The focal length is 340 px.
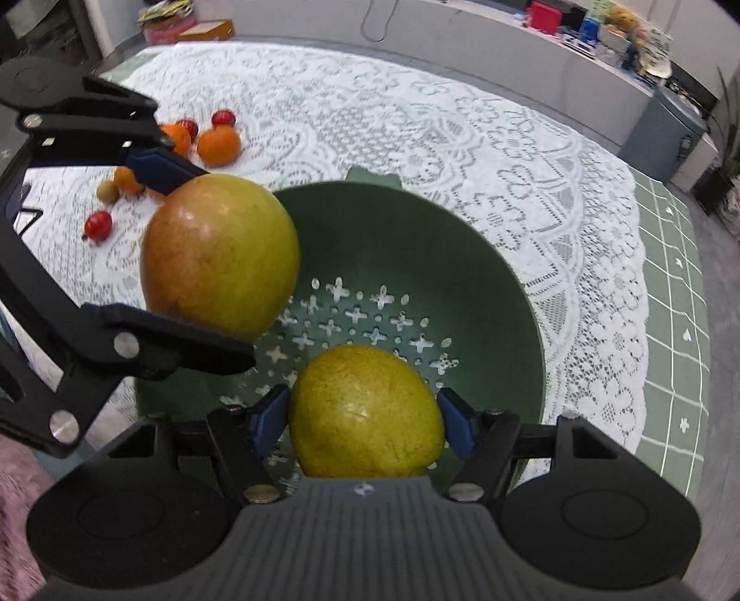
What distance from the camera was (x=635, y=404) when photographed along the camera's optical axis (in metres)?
0.217

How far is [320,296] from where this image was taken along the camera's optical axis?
24.6 cm

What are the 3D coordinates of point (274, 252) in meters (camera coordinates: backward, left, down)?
(-0.114, 0.030, -0.020)

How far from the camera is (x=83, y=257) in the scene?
26.1cm

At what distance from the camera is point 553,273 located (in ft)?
0.872

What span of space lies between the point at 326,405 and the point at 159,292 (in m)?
0.068

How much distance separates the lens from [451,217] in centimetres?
18.3

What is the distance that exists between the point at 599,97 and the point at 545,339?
55.13 inches

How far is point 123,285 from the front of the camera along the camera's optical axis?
0.816ft

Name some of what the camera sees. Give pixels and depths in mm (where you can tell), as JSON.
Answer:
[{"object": "white lace cloth", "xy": [416, 138]}, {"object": "dark green colander", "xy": [508, 287], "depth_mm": 171}, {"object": "green checked cloth", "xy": [670, 277]}, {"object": "yellow-green mango", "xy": [365, 411], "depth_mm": 111}]

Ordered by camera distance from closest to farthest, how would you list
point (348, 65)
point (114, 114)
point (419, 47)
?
point (114, 114), point (348, 65), point (419, 47)

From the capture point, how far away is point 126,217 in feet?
0.925

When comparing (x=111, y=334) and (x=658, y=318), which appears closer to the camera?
(x=111, y=334)

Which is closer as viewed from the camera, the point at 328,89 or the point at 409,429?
the point at 409,429

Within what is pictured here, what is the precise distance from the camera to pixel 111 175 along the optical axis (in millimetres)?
311

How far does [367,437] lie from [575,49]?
156.5cm

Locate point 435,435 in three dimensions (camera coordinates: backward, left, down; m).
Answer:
(-0.117, -0.026, 0.044)

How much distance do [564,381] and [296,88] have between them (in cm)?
44.6
